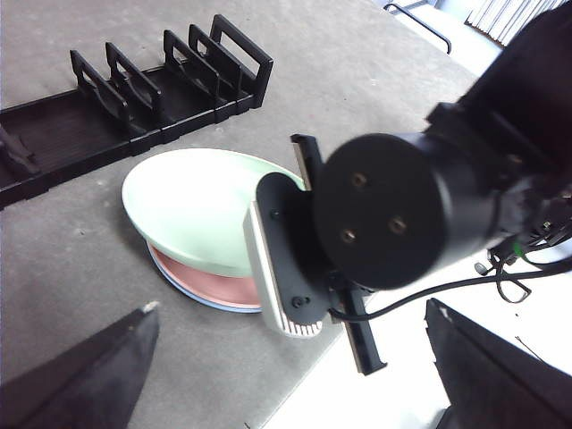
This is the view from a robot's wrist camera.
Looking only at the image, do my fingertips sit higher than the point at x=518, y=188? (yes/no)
no
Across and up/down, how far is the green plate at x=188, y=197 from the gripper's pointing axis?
0.104 meters left, 0.052 meters down
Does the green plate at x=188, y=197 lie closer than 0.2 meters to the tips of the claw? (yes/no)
no
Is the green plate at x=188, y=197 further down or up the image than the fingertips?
up
